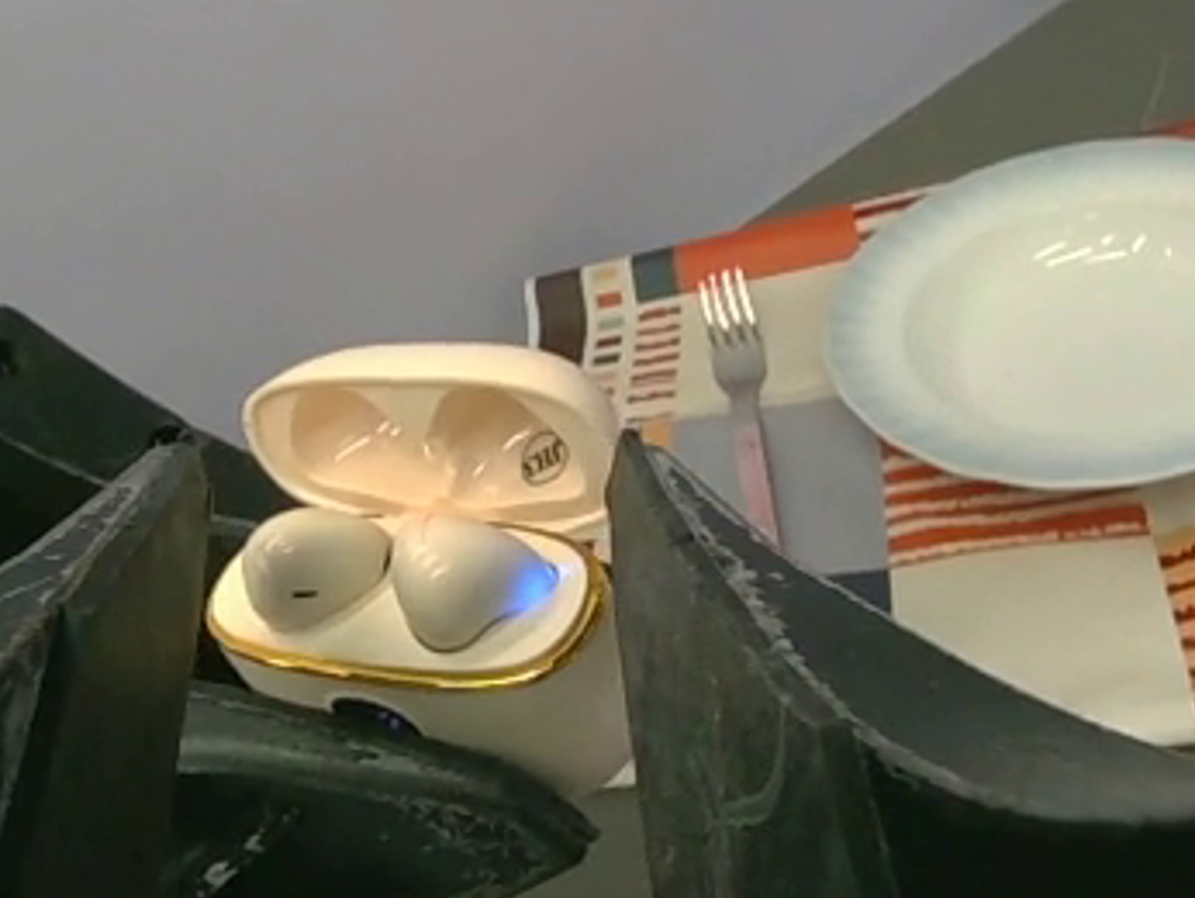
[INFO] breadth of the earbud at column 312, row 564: 1.6 centimetres
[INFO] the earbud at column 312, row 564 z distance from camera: 15.4 centimetres
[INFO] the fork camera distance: 67.3 centimetres
